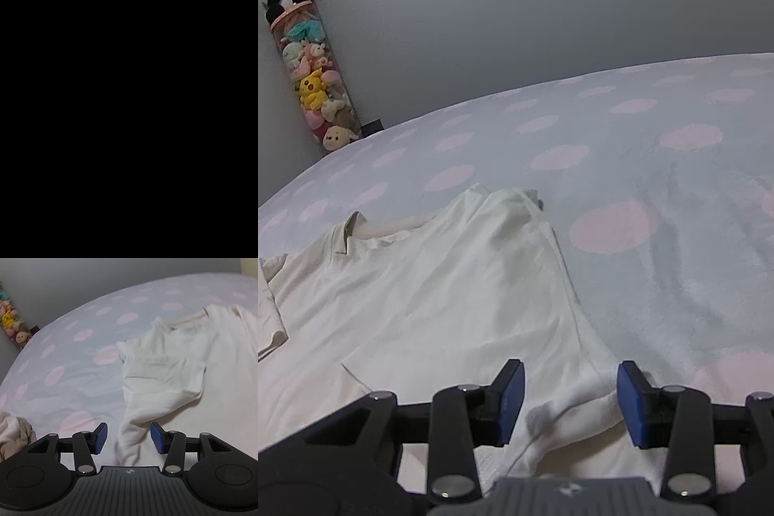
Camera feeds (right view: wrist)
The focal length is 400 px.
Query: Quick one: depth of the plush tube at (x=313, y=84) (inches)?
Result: The camera is 76.7 in from the plush tube at (x=313, y=84).
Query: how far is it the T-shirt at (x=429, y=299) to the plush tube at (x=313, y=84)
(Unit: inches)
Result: Around 89.2 in, point to point.
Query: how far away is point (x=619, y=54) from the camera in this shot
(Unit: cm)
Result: Roughly 156.8 cm from the viewpoint.
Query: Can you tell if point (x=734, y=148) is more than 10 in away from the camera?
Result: yes
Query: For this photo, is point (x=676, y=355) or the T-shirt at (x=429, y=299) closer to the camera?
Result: Point (x=676, y=355) is nearer the lens.
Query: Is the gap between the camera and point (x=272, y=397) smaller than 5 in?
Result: no
